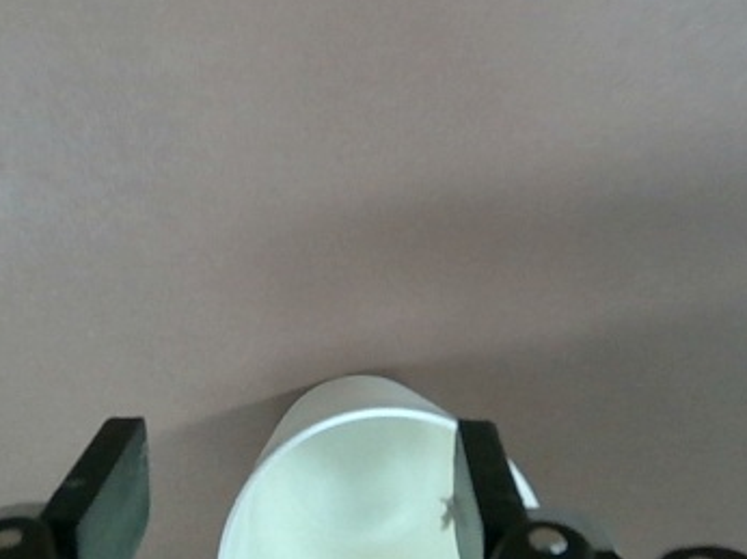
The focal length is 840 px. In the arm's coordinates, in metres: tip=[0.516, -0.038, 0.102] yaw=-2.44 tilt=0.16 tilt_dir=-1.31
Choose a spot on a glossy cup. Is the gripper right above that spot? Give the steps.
Glossy cup: pixel (331, 551)
Where the gripper would land: (297, 437)
Offset right in the image ≈ 0.010 m
Offset up in the image ≈ -0.052 m
Image right, in the arm's axes = (cos(yaw), sin(yaw)) = (cos(-2.44), sin(-2.44)) = (-0.764, -0.645)
Image up, in the arm's axes = (-sin(yaw), cos(yaw)) = (0.645, -0.764)
Move = offset right * image right + offset up * image up = 0.010 * (-0.764, -0.645) + (-0.052) * (0.645, -0.764) = (-0.041, 0.033) m
Target = tip + move = (0.516, -0.038) + (-0.041, 0.033) = (0.475, -0.005) m
Distance to move = sqrt((-0.041)^2 + 0.033^2) = 0.053 m
Lined up (within 0.02 m)? 0.053 >= 0.02, so no
